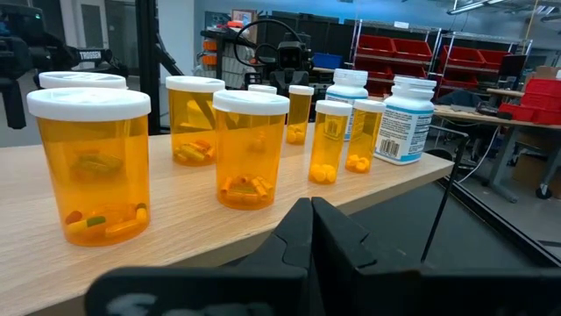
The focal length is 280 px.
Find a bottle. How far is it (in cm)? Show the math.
Pixel: (409, 106)
Opposite edges: (397, 164), (414, 78)
Apparent span = sqrt((414 - 397)**2 + (164 - 78)**2) = 88 px
Physical span ~ 8.3 cm
Distance = focal length * physical span / apparent span = 280 * 8.3 / 88 = 26.4 cm
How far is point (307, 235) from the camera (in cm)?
7.2
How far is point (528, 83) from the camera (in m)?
2.447
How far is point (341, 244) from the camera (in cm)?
6.8
